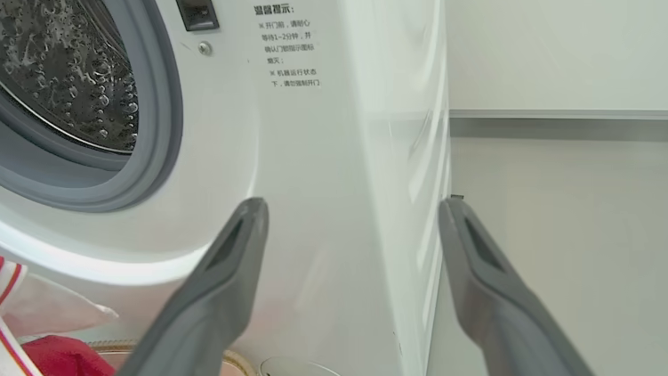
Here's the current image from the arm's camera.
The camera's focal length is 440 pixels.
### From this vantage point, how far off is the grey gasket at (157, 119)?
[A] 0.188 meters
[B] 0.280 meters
B

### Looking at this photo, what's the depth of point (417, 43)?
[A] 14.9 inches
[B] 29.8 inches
A

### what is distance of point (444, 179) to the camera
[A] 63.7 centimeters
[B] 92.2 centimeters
A

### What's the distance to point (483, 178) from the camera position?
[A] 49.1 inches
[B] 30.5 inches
B

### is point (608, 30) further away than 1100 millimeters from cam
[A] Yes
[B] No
B

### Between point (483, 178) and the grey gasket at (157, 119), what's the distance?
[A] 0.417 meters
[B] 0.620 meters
B

